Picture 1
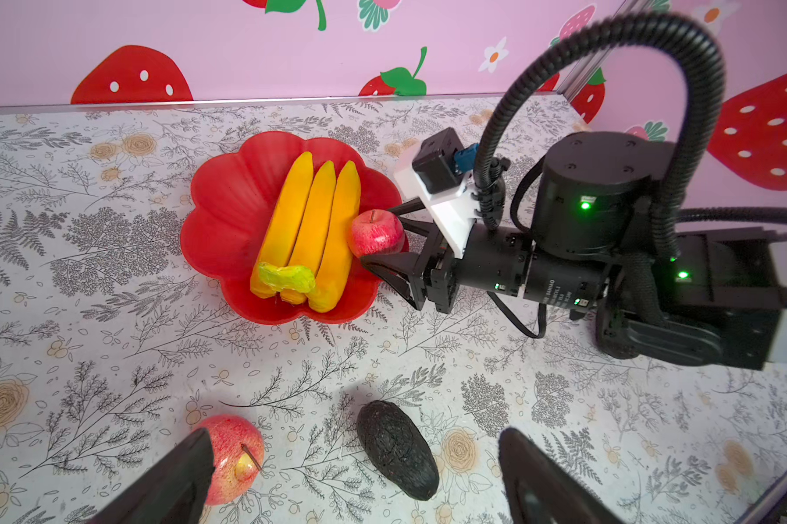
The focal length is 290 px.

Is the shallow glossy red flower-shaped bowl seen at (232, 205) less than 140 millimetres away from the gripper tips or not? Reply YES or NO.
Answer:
NO.
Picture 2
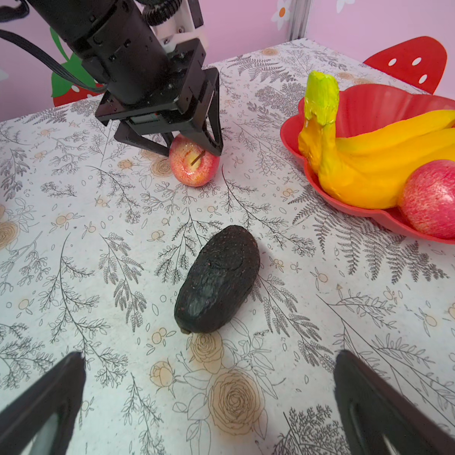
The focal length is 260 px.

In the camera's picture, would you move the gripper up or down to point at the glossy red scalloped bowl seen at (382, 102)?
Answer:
Up.
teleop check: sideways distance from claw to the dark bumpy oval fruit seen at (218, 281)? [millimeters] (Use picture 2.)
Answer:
9 millimetres to the right.
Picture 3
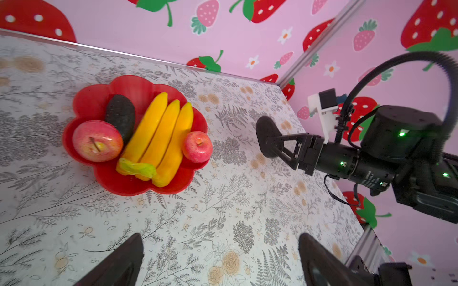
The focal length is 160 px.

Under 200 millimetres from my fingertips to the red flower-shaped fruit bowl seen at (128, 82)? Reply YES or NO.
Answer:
NO.
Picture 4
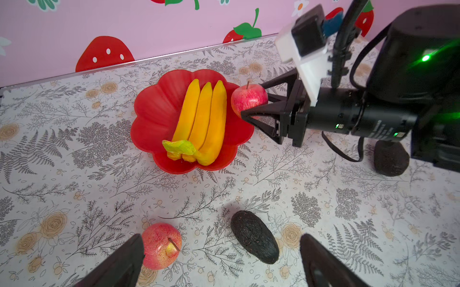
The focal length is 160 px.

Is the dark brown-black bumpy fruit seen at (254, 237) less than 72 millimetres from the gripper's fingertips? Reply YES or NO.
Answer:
NO.
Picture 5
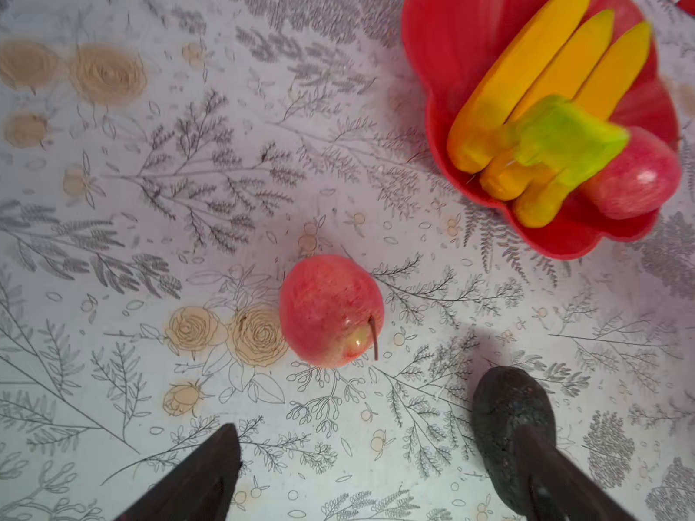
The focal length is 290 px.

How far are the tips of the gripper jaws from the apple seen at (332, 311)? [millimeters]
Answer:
About 68 millimetres.
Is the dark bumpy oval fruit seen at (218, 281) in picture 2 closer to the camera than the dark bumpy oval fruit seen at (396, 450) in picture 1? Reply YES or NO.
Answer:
YES.
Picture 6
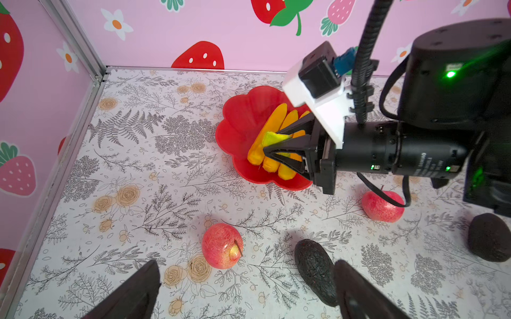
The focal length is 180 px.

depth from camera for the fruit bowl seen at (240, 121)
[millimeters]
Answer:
About 414 millimetres.
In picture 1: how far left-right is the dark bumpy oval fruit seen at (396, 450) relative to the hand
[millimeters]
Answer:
34 millimetres to the right.
